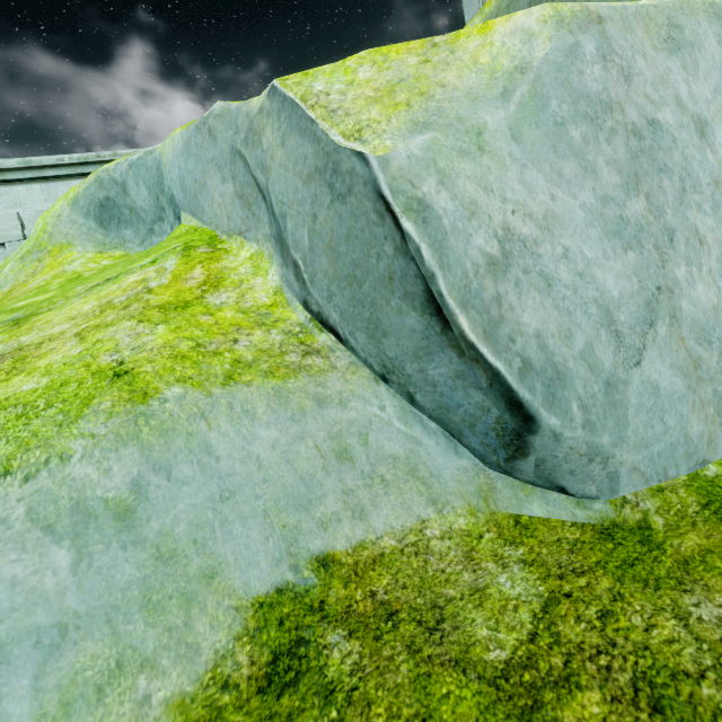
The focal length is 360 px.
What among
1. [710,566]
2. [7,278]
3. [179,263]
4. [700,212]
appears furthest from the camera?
[7,278]

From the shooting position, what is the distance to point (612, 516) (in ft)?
3.79

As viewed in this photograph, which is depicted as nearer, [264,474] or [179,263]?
[264,474]

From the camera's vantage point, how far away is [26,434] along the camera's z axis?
3.26 feet

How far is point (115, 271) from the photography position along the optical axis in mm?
2387

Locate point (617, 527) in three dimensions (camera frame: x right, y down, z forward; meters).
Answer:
(0.81, 0.52, 1.13)

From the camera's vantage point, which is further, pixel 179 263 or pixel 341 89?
pixel 179 263

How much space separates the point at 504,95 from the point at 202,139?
1.98m

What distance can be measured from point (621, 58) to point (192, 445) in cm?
188

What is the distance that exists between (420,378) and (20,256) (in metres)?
4.61

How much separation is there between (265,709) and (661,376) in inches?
55.5

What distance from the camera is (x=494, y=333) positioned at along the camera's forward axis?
1.05m

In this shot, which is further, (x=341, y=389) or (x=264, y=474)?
(x=341, y=389)

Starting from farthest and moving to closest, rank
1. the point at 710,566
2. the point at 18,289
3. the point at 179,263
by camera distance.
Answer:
the point at 18,289 > the point at 179,263 > the point at 710,566

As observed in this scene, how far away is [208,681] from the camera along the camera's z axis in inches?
33.9

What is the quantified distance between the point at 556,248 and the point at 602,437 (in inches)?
23.2

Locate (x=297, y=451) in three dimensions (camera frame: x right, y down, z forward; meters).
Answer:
(-0.21, 0.30, 1.17)

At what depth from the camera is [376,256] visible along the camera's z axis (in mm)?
1164

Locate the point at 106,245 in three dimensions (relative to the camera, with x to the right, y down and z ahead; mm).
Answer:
(-2550, -1159, 3619)

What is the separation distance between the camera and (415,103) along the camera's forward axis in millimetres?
1216

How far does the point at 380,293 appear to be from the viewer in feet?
3.95

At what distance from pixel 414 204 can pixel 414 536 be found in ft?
3.40

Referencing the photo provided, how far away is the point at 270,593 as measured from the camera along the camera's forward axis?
1015 mm
